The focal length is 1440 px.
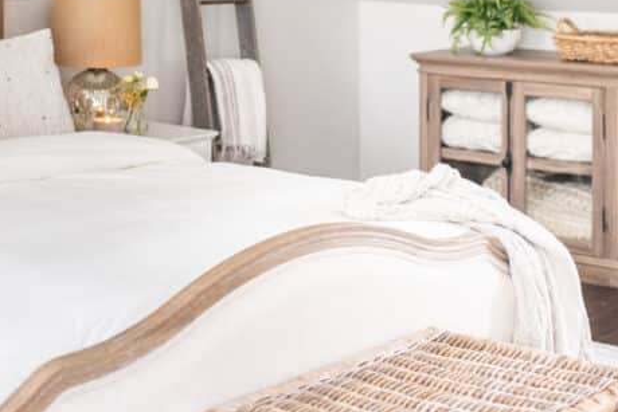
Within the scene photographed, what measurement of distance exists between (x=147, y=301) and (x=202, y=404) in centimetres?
20

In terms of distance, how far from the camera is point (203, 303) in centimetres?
238

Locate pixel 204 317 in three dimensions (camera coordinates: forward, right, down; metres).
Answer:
(2.39, -0.17, 0.19)

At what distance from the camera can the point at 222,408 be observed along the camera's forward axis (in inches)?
94.0

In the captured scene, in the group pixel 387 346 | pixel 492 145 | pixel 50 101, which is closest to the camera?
pixel 387 346

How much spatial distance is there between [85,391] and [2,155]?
138cm

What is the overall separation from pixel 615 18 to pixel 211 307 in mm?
3236

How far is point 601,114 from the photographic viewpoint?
4895 millimetres

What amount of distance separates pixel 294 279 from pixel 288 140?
3130 millimetres

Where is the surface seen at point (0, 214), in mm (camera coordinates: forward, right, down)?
(3030, -656, 18)

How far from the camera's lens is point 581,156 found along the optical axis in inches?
197

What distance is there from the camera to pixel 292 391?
8.17ft

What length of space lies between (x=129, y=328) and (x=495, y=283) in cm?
113

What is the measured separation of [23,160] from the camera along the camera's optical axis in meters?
3.44

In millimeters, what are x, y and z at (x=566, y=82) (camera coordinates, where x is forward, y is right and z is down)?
(4984, 883, -426)

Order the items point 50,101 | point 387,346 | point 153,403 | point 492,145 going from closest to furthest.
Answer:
point 153,403
point 387,346
point 50,101
point 492,145

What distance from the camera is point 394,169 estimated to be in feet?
19.8

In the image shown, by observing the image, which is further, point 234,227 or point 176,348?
point 234,227

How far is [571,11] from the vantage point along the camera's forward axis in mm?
5356

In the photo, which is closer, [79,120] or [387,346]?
[387,346]

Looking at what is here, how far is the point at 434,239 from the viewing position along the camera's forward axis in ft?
9.80

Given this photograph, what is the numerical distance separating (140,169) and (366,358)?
1.16 meters

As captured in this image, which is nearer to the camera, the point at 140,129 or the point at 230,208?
the point at 230,208
